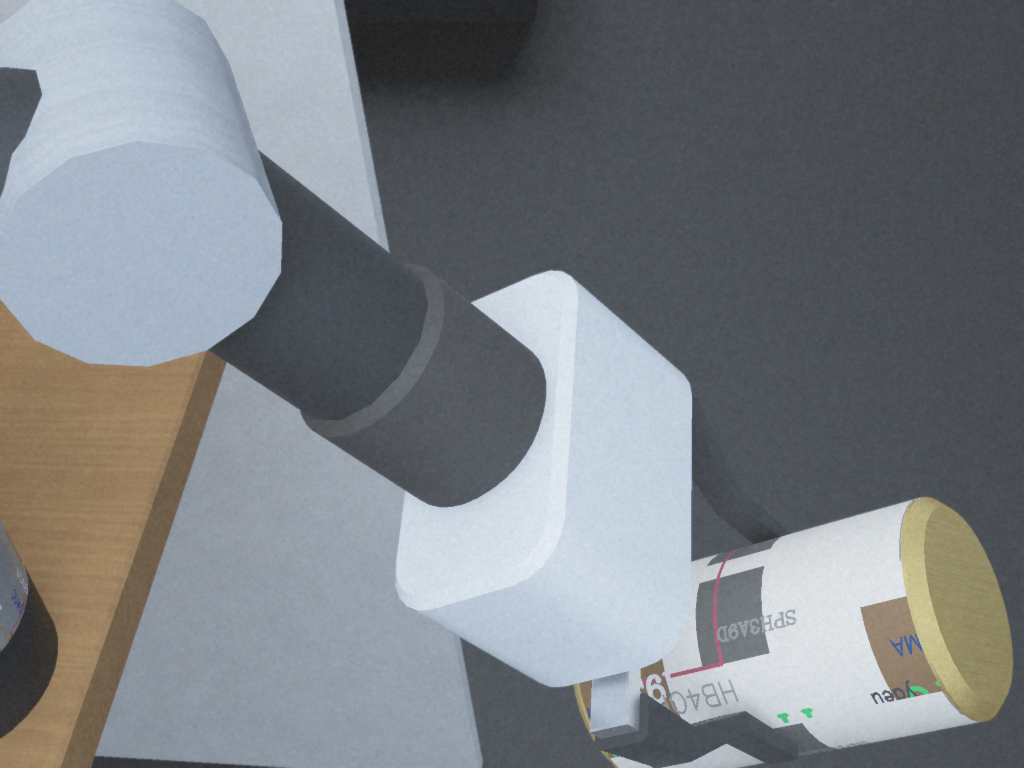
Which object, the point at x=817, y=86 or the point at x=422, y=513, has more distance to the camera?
Farther: the point at x=817, y=86
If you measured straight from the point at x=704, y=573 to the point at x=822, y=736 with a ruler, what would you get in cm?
6.0 cm
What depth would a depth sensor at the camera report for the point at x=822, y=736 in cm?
Depth: 44.1 cm.
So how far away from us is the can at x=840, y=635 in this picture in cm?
It's about 42.4 cm away.
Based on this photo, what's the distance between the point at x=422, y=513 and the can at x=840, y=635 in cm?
Straight line: 13.0 cm.
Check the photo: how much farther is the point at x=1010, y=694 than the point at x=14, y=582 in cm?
Around 103.9 cm, I think.
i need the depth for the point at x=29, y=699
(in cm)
Roughly 59.1 cm.
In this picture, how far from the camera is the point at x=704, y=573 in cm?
Looks like 46.6 cm.
